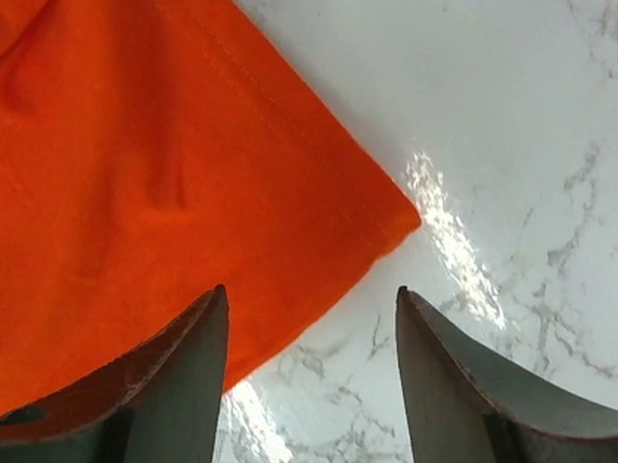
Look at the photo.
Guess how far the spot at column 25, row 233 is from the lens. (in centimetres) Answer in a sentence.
The z-distance from the camera to the spot at column 25, row 233 is 18.9 centimetres.

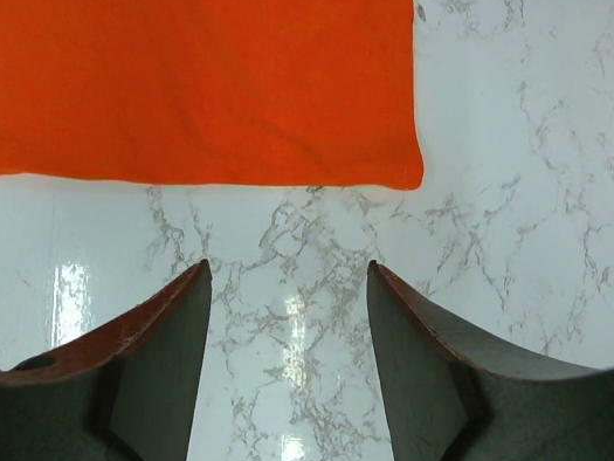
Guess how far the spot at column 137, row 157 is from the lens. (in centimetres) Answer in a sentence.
The z-distance from the camera to the spot at column 137, row 157 is 27.6 centimetres.

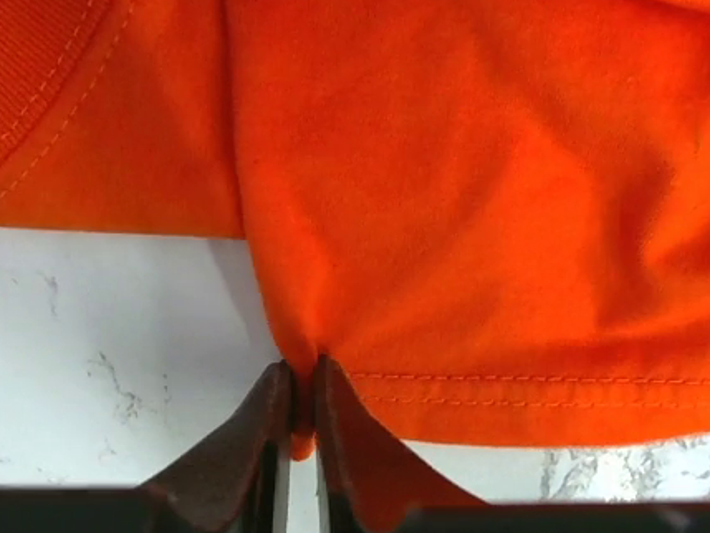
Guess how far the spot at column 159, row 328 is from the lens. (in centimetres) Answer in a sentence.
The z-distance from the camera to the spot at column 159, row 328 is 14.3 centimetres.

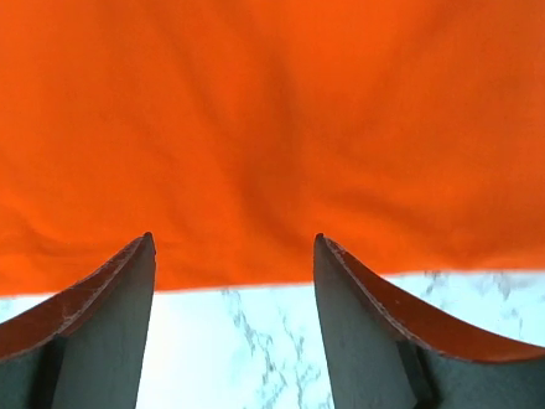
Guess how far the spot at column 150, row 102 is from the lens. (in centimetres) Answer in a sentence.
The z-distance from the camera to the spot at column 150, row 102 is 22.2 centimetres.

